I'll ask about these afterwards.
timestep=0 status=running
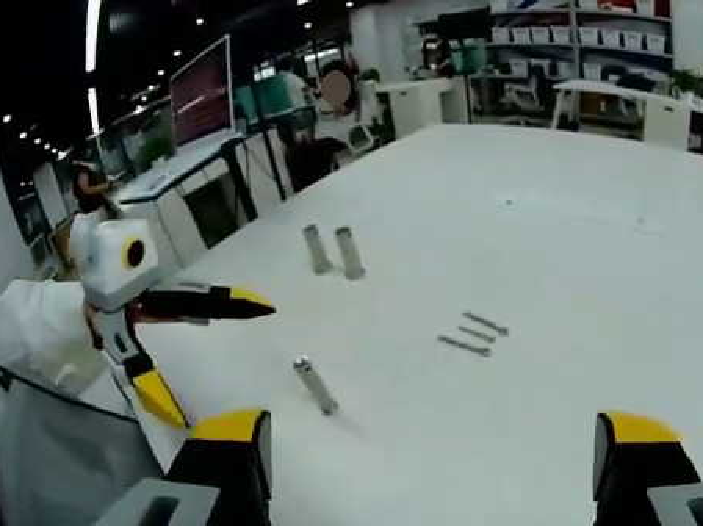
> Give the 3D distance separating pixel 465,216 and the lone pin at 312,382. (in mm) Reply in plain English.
About 358 mm, straight-line.
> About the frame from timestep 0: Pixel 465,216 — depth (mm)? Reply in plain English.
Roughly 487 mm.
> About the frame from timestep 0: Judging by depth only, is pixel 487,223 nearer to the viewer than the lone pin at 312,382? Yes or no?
No
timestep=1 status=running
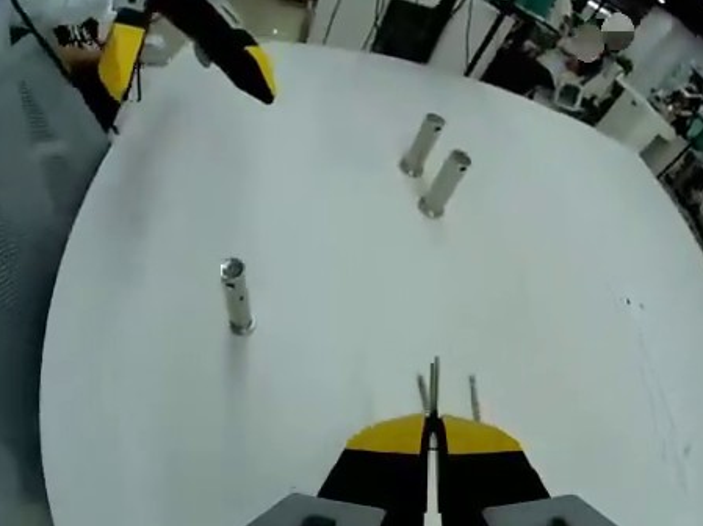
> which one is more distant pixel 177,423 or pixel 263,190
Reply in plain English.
The more distant is pixel 263,190.
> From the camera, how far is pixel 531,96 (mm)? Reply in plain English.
Looks like 1888 mm.
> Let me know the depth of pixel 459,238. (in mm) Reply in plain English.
291 mm from the camera.
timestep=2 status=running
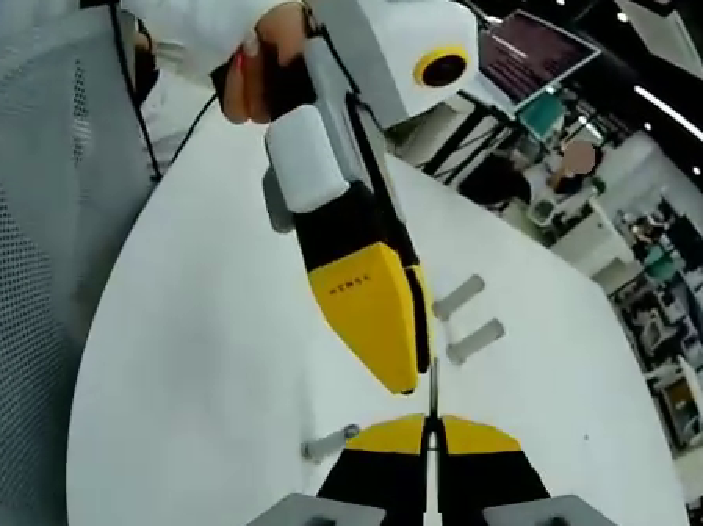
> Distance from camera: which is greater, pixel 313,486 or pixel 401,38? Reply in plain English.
Pixel 313,486 sits farther back.
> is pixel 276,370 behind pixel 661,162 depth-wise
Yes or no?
No
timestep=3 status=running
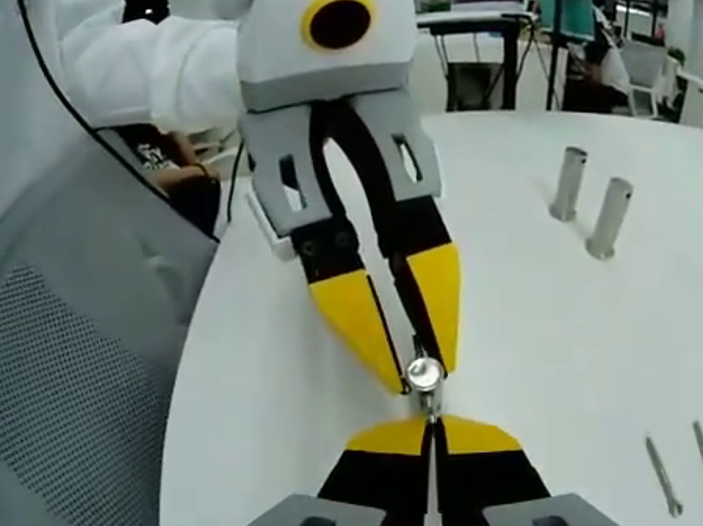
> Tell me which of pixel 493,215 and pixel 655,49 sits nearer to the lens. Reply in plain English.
Pixel 493,215 is closer.
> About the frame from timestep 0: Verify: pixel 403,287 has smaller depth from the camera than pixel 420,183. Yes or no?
Yes
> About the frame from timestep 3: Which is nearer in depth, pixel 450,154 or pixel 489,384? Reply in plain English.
Pretty sure it's pixel 489,384.
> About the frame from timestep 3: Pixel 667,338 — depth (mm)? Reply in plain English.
About 142 mm from the camera.
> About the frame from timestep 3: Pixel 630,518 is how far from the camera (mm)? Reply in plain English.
I'd estimate 79 mm.
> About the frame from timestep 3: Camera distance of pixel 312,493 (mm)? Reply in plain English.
135 mm from the camera.
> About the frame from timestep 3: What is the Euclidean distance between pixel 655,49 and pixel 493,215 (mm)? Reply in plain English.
I'd say 2829 mm.
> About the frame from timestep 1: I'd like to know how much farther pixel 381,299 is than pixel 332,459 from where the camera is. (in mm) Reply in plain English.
68 mm.
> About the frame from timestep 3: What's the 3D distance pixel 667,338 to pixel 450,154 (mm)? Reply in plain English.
Around 305 mm, point to point.
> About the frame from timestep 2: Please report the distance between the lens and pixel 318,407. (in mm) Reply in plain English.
Looks like 227 mm.
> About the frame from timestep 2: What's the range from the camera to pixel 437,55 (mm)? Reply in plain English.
Its depth is about 123 mm.
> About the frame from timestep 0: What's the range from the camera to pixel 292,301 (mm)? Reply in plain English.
Looks like 417 mm.
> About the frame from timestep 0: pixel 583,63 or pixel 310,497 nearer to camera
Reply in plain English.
Pixel 310,497 sits closer.
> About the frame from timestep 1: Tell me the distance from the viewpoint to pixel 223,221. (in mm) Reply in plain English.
Its depth is about 247 mm.
